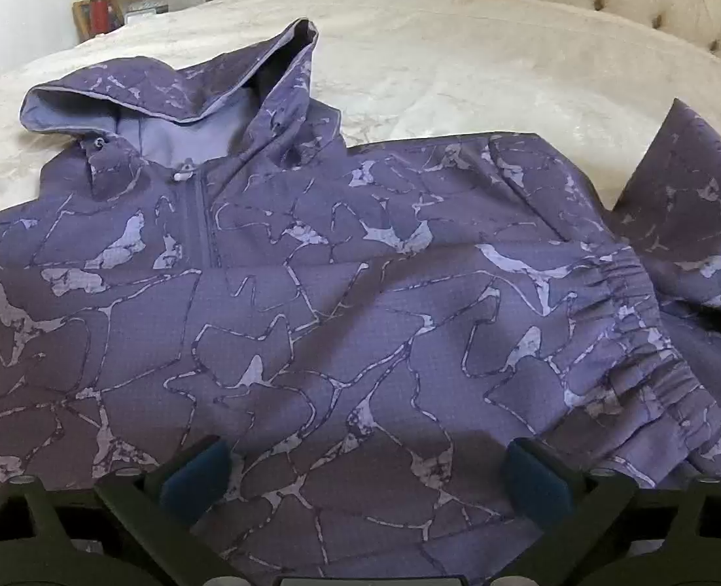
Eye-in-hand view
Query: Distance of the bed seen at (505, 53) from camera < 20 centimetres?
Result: no
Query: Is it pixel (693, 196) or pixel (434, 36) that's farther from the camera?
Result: Of pixel (693, 196) and pixel (434, 36), the more distant from the viewpoint is pixel (434, 36).
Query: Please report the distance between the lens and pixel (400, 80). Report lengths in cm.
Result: Pixel (400, 80) is at a depth of 43.0 centimetres.
